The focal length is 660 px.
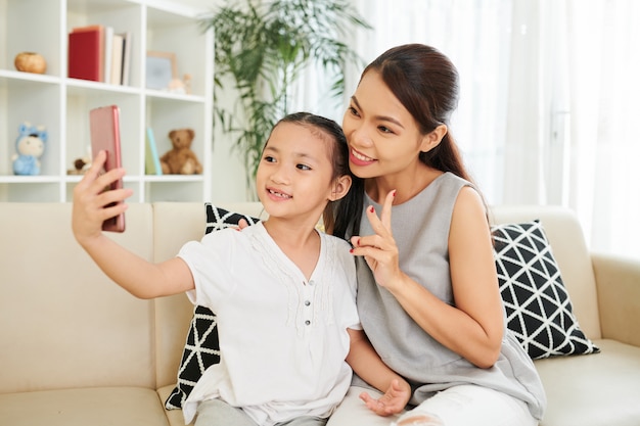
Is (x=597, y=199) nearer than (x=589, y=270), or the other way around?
(x=589, y=270)

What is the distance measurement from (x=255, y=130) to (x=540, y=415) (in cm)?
268

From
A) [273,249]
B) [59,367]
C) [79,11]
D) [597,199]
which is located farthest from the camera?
[79,11]

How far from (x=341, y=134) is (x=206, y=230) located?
46 centimetres

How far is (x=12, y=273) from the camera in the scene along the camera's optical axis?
1.56 m

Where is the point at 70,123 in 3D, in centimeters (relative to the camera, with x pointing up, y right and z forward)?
(46, -127, 336)

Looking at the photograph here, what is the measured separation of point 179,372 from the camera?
1.55 metres

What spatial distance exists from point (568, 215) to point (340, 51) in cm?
175

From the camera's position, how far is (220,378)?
4.40ft

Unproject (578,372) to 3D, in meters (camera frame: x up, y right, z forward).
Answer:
(-0.42, 0.68, 1.75)

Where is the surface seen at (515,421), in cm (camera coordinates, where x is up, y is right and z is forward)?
(-41, 38, 129)

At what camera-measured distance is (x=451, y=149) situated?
151 cm

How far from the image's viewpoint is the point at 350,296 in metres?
1.45

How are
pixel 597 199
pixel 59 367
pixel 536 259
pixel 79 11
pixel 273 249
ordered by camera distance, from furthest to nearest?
pixel 79 11
pixel 597 199
pixel 536 259
pixel 59 367
pixel 273 249

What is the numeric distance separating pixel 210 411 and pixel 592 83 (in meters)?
2.13

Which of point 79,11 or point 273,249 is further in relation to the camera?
point 79,11

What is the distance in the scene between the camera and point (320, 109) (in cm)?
398

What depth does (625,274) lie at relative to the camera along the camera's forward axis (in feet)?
6.85

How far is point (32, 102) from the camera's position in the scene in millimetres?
2996

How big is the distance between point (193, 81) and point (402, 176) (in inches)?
90.8

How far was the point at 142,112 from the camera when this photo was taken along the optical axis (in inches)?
126

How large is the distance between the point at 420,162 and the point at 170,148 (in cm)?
240

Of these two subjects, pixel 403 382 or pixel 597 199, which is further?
pixel 597 199
